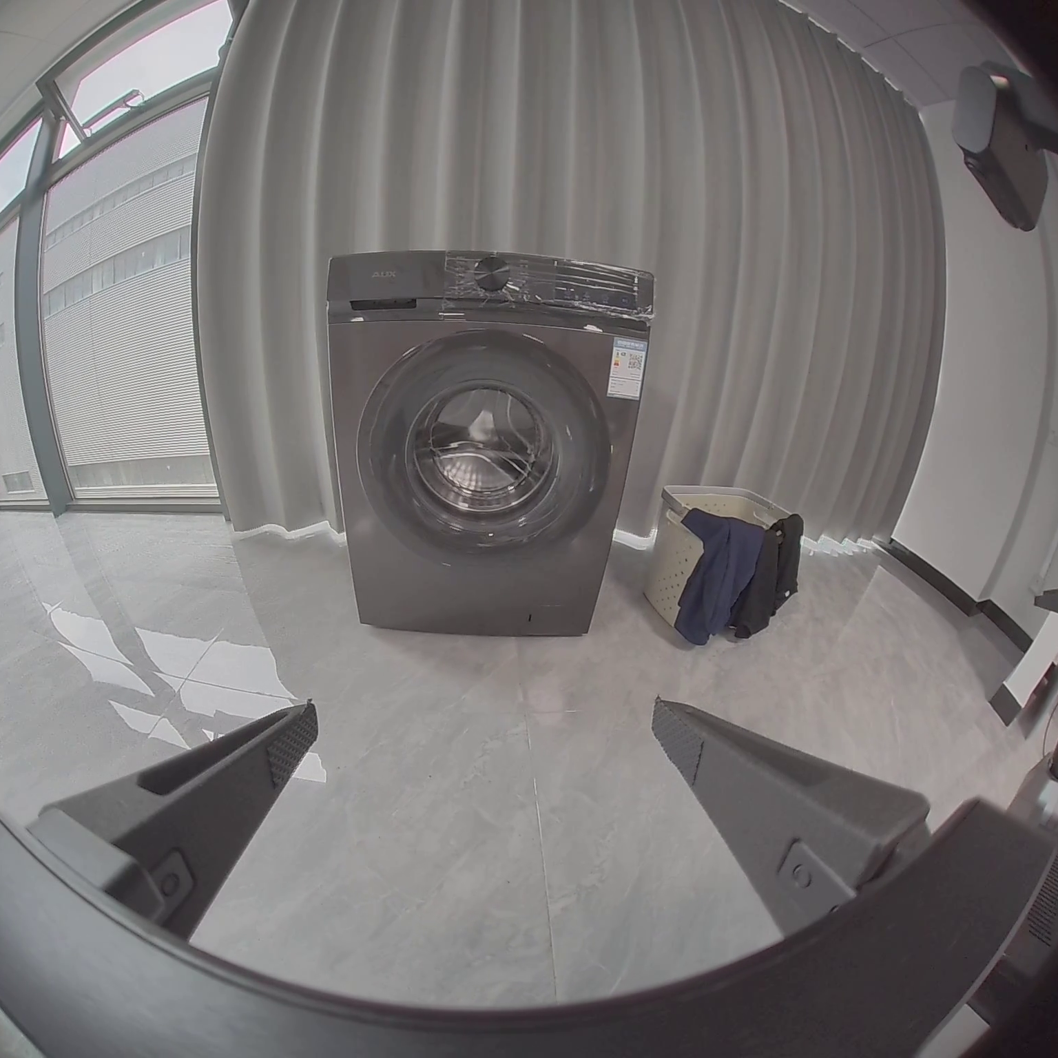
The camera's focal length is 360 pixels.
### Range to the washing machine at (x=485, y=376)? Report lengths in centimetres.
I'd estimate 62.2 cm.

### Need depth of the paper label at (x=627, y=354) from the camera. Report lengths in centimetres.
58.9 cm from the camera.

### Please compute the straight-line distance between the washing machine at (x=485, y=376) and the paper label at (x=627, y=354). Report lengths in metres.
Approximately 0.265 m.

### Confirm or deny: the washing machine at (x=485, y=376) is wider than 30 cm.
yep

